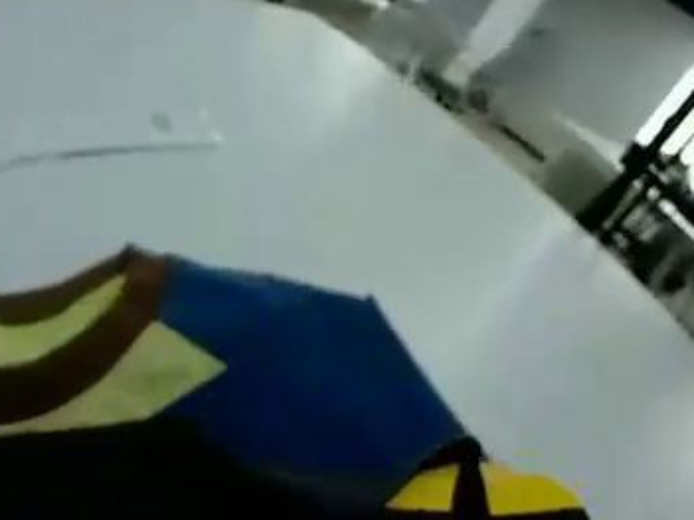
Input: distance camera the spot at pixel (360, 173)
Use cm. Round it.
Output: 34 cm
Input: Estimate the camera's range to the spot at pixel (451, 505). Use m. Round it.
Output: 0.08 m
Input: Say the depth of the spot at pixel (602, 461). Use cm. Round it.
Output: 19 cm
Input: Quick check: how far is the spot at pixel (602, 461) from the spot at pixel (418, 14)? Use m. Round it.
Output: 2.46 m
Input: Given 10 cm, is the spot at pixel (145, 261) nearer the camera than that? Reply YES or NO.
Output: NO
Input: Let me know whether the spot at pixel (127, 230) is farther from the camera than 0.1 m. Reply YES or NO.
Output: YES
